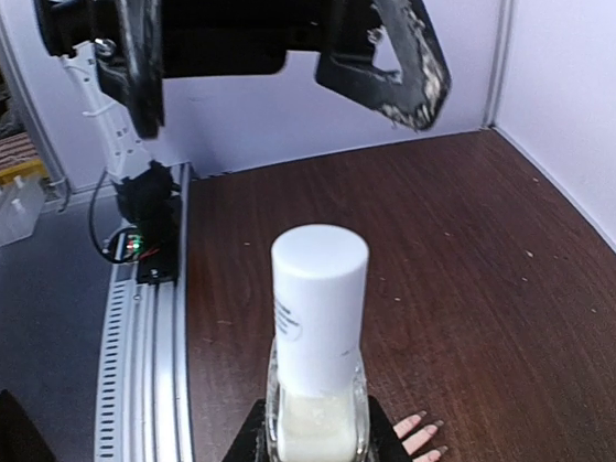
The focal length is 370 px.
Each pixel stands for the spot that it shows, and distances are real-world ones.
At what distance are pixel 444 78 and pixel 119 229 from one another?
66.5cm

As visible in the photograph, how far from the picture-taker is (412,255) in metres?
0.542

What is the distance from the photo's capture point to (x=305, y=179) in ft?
2.276

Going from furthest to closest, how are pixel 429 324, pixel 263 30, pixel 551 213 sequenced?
pixel 551 213 → pixel 429 324 → pixel 263 30

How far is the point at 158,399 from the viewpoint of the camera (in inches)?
15.82

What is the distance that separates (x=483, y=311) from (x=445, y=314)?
0.054 m

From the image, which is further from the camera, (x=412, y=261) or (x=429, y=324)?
(x=412, y=261)

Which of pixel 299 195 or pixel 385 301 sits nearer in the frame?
pixel 385 301

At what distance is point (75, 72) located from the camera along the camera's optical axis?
36.5 cm

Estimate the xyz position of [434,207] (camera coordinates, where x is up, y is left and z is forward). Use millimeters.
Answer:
(38, -216, 612)

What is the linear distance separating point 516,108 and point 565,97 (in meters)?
0.163

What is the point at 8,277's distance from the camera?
549 millimetres

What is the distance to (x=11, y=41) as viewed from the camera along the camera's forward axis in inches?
18.65

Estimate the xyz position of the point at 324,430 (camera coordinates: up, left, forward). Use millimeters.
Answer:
(-39, -3, 66)

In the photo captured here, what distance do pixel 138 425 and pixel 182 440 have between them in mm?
61

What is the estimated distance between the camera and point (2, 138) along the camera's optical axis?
2.187 ft

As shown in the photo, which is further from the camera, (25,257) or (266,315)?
(25,257)

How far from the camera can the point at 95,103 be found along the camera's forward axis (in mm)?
397

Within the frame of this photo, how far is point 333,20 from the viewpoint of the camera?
11.8 centimetres

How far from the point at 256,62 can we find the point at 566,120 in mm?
712

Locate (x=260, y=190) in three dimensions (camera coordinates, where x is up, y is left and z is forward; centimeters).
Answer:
(7.4, 8.7, 67.9)

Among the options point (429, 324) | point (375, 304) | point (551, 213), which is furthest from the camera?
point (551, 213)

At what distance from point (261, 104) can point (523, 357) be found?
0.615 metres
